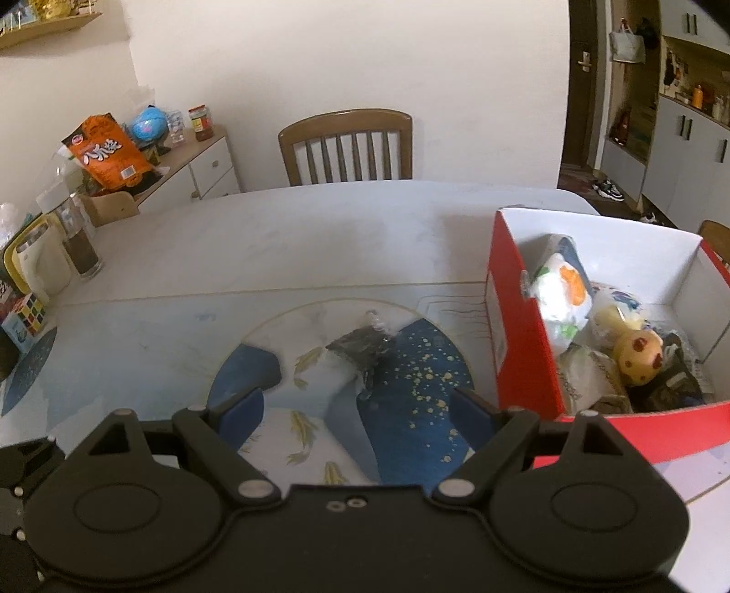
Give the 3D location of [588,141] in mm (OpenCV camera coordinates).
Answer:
(2035, -1512, 2210)

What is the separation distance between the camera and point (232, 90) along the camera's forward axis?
0.98 m

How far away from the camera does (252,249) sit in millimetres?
474

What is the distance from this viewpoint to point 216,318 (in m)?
0.38

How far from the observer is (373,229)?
1.553 feet

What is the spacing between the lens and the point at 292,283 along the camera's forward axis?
0.41 metres

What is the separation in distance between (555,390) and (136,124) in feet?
4.59

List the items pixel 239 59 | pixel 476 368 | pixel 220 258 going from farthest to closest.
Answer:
pixel 239 59
pixel 220 258
pixel 476 368

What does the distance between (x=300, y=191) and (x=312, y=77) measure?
0.68 metres

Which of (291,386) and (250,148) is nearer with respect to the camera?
(291,386)

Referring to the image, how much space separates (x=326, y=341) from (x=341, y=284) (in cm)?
8.6

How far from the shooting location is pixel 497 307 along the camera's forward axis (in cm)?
27.7

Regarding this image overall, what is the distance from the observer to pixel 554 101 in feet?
2.95

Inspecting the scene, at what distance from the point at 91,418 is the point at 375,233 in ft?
1.44

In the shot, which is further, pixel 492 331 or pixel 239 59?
pixel 239 59

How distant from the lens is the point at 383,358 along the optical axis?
0.31 meters

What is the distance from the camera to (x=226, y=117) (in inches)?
41.62

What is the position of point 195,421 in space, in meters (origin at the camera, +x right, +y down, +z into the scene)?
(-0.044, 0.030, 0.082)

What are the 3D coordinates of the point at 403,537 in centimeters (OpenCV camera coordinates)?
(0.7, 3.5, 4.3)

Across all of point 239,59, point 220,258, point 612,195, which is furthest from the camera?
point 612,195

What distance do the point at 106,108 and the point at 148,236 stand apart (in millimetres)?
783

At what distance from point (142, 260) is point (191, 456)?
571 millimetres

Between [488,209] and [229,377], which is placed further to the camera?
[488,209]
